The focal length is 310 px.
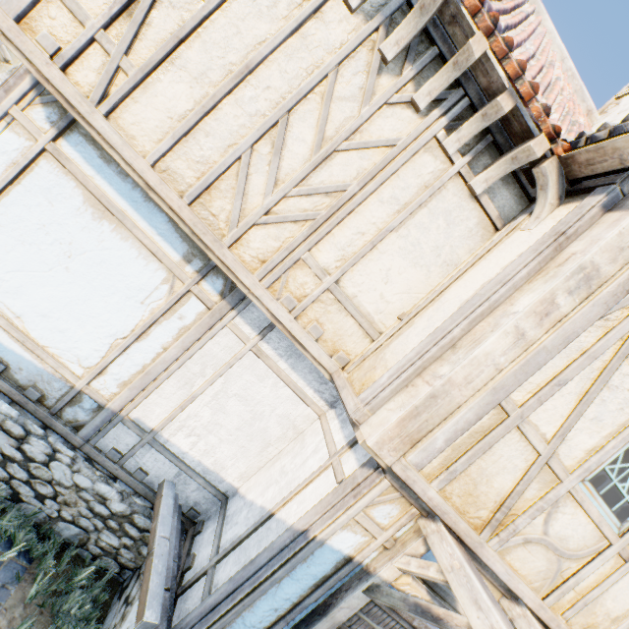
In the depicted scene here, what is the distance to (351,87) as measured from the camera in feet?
9.75

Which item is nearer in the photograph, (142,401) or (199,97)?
(199,97)

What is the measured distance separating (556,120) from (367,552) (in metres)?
5.28

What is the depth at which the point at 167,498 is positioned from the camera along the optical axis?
3.87m

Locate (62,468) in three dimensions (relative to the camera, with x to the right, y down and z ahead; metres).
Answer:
(-3.02, 1.84, 3.77)

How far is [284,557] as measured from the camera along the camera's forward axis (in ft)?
9.32

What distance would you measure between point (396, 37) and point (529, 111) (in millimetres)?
1361

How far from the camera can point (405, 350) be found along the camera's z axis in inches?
115

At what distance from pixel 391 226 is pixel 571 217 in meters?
1.48

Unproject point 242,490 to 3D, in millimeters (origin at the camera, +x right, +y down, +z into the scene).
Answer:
(-974, 2380, 4242)

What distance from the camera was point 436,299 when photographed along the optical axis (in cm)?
323

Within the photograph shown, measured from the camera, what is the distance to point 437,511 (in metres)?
2.60

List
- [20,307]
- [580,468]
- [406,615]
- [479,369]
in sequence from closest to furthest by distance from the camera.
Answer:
[479,369], [580,468], [406,615], [20,307]

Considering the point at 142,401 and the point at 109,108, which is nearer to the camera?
the point at 109,108

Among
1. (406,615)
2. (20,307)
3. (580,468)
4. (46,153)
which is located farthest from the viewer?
(20,307)

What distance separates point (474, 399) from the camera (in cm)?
245

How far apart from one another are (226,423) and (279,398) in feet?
2.51

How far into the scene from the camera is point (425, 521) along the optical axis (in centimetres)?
282

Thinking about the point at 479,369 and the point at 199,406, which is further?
the point at 199,406

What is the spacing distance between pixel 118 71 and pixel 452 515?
473 cm

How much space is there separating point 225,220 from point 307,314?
125 cm

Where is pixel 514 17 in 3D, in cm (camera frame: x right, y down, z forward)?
(260, -387, 409)

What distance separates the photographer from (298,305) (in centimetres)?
332
